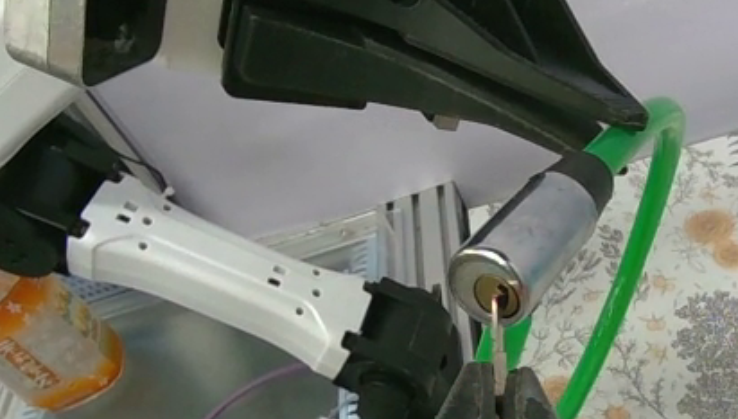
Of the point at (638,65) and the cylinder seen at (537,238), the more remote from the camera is the point at (638,65).
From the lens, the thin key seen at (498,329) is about 6.4 inches away.
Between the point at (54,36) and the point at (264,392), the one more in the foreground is the point at (54,36).
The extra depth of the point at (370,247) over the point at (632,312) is 7.8 inches.
